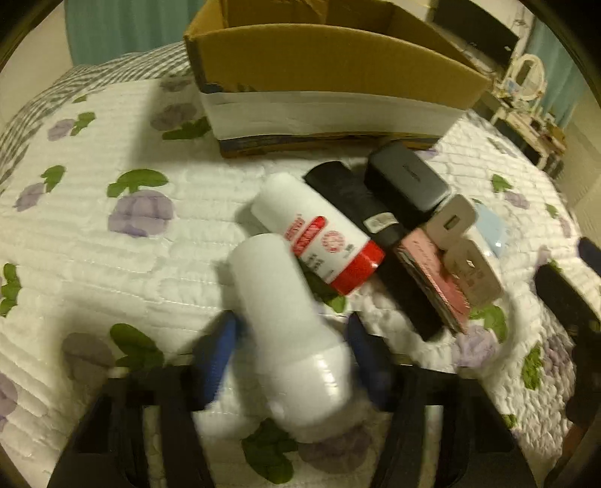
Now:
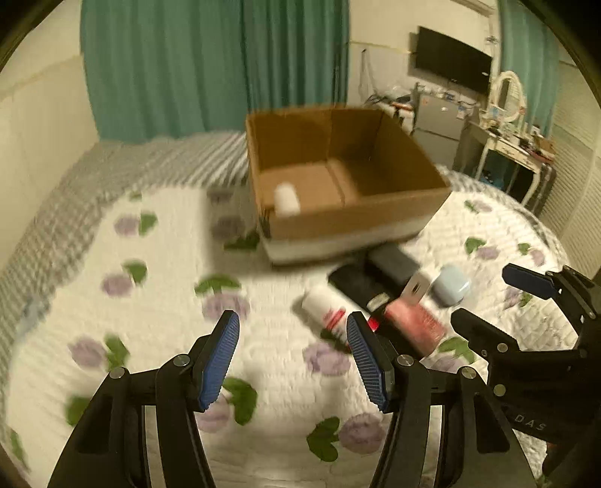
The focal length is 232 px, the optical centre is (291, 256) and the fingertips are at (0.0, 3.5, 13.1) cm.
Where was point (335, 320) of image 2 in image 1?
[306, 238]
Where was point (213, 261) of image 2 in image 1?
[142, 153]
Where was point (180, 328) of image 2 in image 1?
[75, 246]
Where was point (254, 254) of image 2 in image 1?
[200, 141]
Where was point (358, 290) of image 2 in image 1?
[351, 199]
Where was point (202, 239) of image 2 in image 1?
[138, 130]
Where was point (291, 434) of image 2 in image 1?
[217, 434]
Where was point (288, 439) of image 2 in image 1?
[212, 441]
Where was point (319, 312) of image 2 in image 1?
[280, 221]
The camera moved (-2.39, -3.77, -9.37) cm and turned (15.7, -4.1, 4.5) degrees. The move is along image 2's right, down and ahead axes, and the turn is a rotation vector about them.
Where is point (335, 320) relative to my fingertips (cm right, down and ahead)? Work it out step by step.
Match in image 1: (306, 238)
Lens distortion: too large to triangulate
Estimated depth: about 21.0 cm
Right of the camera: about 4.1 cm
Down from the camera: about 6.0 cm
Offset = (right, down, depth) - fingertips = (4.1, 6.0, 21.0) - (0.0, 3.5, 13.1) = (4.1, 2.5, 7.9) cm
Would closing now pinch that exact spot? no
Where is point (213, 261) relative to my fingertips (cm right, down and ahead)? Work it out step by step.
Match in image 1: (142, 153)
Lens distortion: too large to triangulate
Estimated depth: about 27.0 cm
Right of the camera: about -9.5 cm
Down from the camera: about 0.6 cm
Offset = (right, down, depth) - fingertips = (-9.5, 0.6, 27.0) - (0.0, 3.5, 13.1) = (-9.5, -2.9, 13.9) cm
Would closing now pinch that exact spot? no
